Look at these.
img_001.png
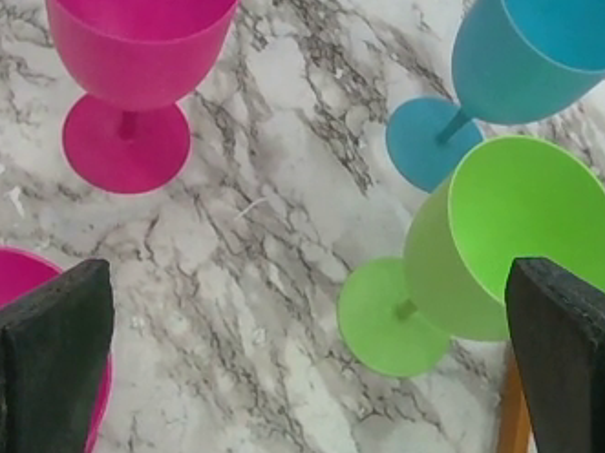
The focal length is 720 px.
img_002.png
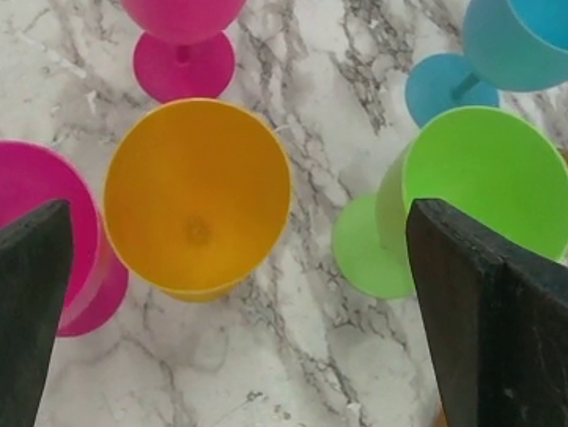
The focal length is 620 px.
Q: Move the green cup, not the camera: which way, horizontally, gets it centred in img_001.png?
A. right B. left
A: B
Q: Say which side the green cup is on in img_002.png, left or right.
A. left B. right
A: B
